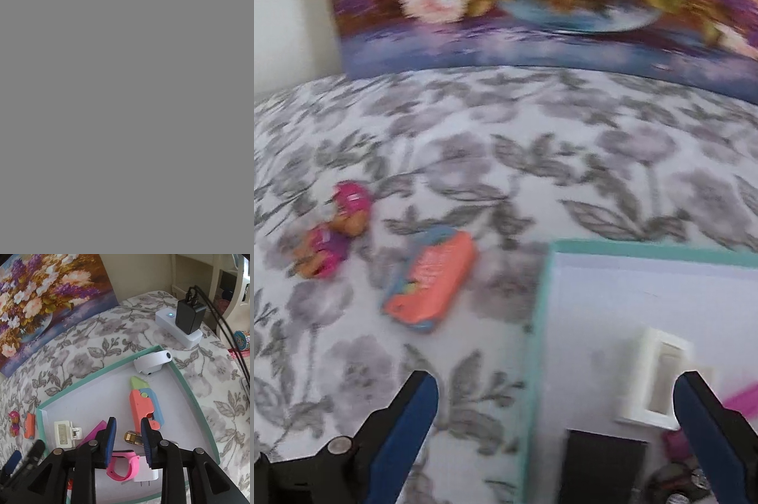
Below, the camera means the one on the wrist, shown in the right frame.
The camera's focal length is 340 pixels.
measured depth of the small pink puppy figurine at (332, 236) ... 0.239 m.
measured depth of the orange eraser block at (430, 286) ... 0.208 m.
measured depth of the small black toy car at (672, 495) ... 0.119 m.
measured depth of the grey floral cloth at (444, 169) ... 0.283 m.
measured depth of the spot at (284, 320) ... 0.235 m.
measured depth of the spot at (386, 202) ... 0.276 m.
